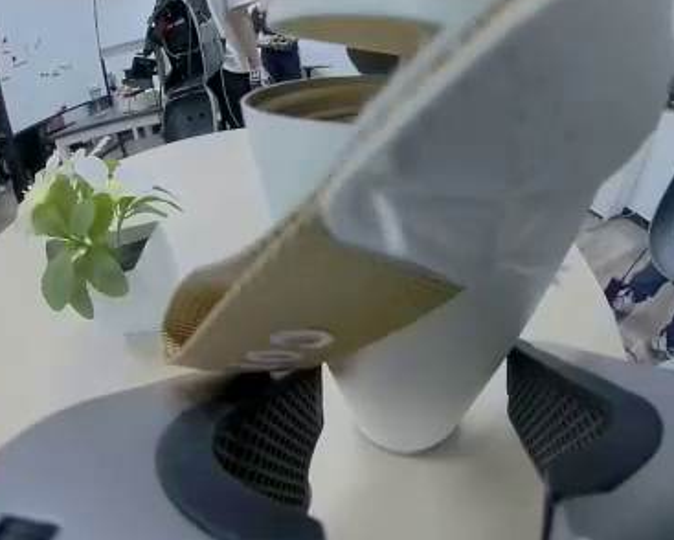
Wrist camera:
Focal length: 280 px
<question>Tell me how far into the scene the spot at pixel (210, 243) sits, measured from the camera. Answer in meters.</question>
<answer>roughly 0.317m</answer>
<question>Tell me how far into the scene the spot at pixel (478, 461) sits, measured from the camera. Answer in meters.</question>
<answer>roughly 0.130m</answer>
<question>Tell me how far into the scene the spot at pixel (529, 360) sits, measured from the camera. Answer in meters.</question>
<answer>roughly 0.071m</answer>
